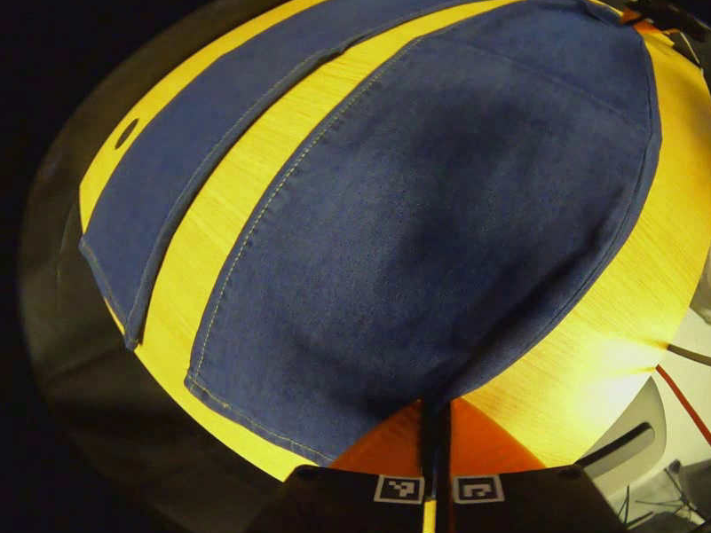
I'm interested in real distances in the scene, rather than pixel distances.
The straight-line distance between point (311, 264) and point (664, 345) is 20 centimeters.
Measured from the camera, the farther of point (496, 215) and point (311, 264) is point (311, 264).
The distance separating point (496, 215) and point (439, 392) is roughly 9 centimeters.
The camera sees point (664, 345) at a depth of 8 centimeters.
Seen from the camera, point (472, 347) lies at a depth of 11 centimeters.
